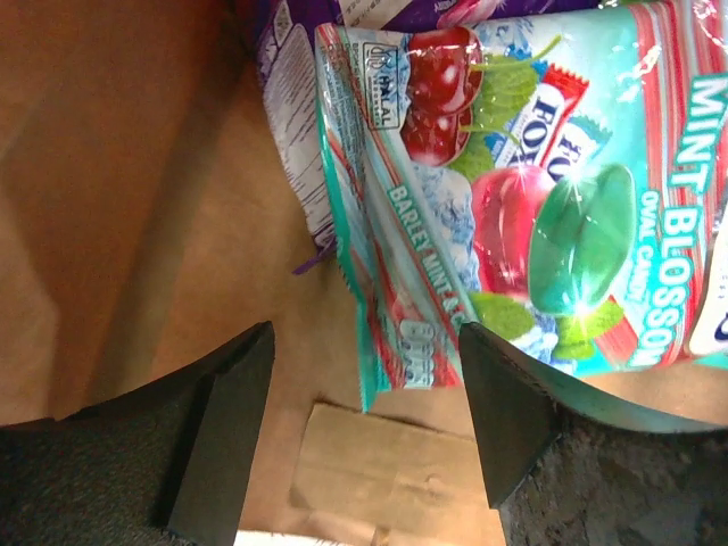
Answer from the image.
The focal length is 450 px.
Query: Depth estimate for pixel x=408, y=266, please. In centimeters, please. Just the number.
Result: 14.4
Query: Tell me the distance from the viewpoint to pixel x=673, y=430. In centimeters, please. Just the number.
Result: 4.7
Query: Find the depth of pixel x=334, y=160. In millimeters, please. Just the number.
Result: 132
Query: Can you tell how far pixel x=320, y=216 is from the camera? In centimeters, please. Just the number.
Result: 17.5
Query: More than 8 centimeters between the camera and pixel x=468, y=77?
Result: yes
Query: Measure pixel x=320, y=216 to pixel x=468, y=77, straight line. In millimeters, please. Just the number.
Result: 80
